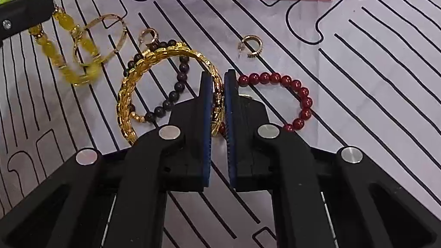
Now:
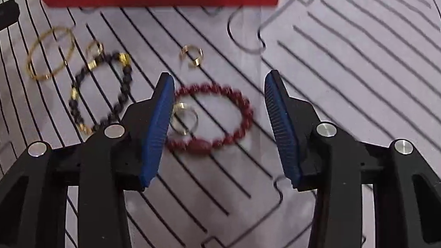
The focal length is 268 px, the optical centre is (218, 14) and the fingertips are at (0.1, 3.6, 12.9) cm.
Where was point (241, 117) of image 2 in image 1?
[300, 107]
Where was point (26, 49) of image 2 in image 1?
[73, 36]
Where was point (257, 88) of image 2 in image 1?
[316, 79]
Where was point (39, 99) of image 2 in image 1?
[86, 86]
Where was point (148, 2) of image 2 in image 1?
out of view
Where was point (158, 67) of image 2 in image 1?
[215, 56]
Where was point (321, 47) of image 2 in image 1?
[376, 41]
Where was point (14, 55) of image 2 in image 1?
[58, 42]
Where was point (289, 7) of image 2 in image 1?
[345, 2]
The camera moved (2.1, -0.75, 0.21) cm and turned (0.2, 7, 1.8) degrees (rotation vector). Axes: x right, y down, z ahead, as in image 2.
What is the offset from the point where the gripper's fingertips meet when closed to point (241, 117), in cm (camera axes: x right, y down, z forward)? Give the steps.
Same point in image 1: (300, 107)
Lens distortion: too large to triangulate
Depth ≈ 17.3 cm
Right of the camera ≈ 1.6 cm
Down from the camera ≈ 7.0 cm
From the fingertips = (right, down, depth) - fingertips = (1.6, 7.0, 17.3) - (0.1, 3.6, 12.9) = (1.5, 3.4, 4.4) cm
Would the fingertips close on that exact spot? no
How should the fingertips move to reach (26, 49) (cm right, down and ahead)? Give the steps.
Same point in image 1: (73, 36)
Lens distortion: too large to triangulate
Depth ≈ 22.9 cm
Right of the camera ≈ -20.3 cm
Down from the camera ≈ 3.7 cm
From the fingertips = (right, down, depth) - fingertips = (-20.3, 3.7, 22.9) - (0.1, 3.6, 12.9) = (-20.4, 0.1, 10.0) cm
Would the fingertips close on that exact spot? no
